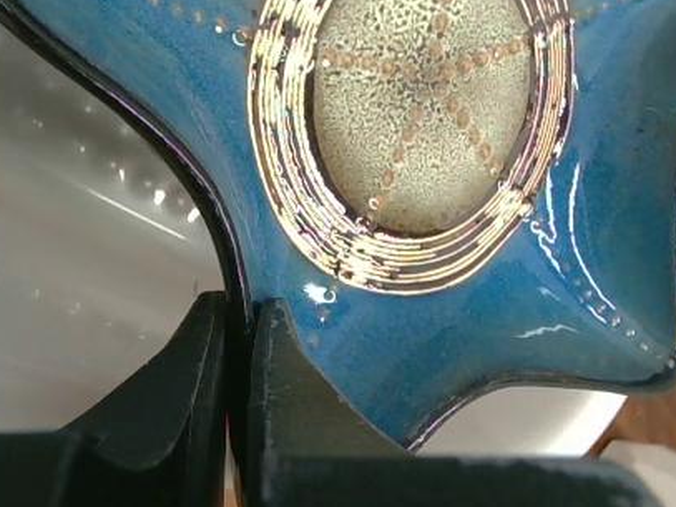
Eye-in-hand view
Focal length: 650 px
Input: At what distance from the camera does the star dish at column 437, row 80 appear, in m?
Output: 0.165 metres
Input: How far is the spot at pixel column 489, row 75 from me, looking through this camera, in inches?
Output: 6.8 inches
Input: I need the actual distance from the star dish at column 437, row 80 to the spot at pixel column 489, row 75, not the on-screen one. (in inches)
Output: 0.7 inches
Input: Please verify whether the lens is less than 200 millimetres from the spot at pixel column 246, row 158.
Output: yes
